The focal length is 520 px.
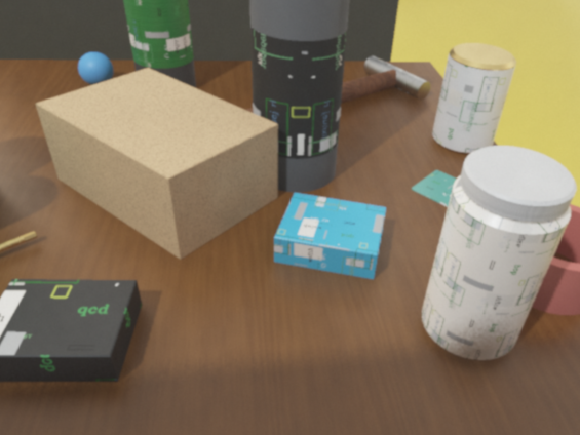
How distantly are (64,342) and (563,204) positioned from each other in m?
0.321

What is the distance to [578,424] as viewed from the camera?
33.0 cm

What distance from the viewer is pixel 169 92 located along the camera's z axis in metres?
0.525

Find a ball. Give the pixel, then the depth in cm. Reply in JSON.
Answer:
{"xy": [95, 68], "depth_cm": 70.2}

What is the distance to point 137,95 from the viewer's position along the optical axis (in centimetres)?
51.8

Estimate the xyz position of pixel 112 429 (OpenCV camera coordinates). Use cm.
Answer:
(-10.9, 13.1, 33.0)

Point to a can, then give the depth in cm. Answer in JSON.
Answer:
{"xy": [472, 96], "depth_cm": 56.4}

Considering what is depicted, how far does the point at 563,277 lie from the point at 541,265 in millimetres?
91

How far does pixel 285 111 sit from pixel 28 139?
1.033 ft

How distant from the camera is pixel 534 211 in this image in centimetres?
28.8

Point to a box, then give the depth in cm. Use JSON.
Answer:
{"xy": [163, 156], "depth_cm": 43.0}

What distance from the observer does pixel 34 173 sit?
1.826 ft

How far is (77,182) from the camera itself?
52.1 cm

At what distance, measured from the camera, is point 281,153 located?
51.4 cm

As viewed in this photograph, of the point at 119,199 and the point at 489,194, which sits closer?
the point at 489,194

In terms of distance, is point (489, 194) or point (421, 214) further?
point (421, 214)

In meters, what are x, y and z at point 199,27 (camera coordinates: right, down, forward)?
(-0.172, -0.368, 1.036)

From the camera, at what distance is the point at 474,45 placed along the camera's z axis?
1.931 ft

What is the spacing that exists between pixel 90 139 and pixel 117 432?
0.246 meters
